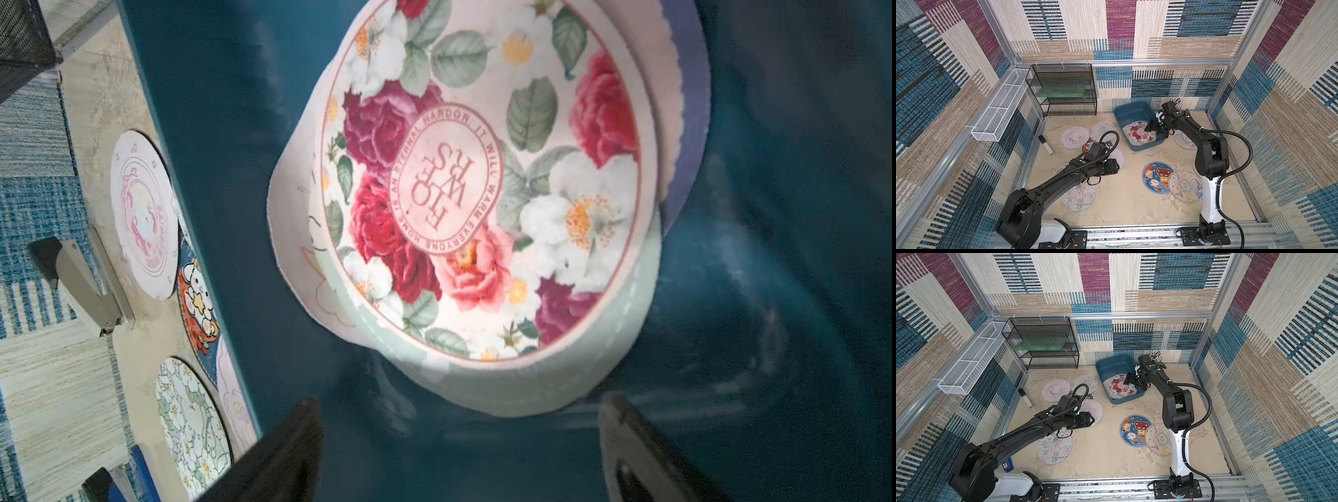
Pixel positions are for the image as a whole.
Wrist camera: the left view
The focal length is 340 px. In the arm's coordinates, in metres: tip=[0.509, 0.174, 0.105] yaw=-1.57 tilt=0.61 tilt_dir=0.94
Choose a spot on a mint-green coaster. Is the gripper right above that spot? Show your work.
Mint-green coaster: at (532, 389)
Going straight down, the gripper lands at: (538, 328)
Offset right in the picture ~ -0.004 m
Offset up in the picture ~ -0.033 m
Picture right, in the arm's axes = (cos(yaw), sin(yaw)) = (cos(-1.57), sin(-1.57)) = (0.001, -1.000)
Picture up, in the arm's axes = (-sin(yaw), cos(yaw)) = (1.000, 0.001)
Move = offset right * picture right + offset up * picture up = -0.004 * (0.001, -1.000) + (-0.033) * (1.000, 0.001) = (-0.033, 0.004) m
New position = tip + move = (0.509, 0.174) + (-0.033, 0.004) = (0.476, 0.178) m
Distance to move = sqrt((-0.033)**2 + 0.004**2) = 0.033 m
Lined up (within 0.02 m)? 0.033 >= 0.02, so no
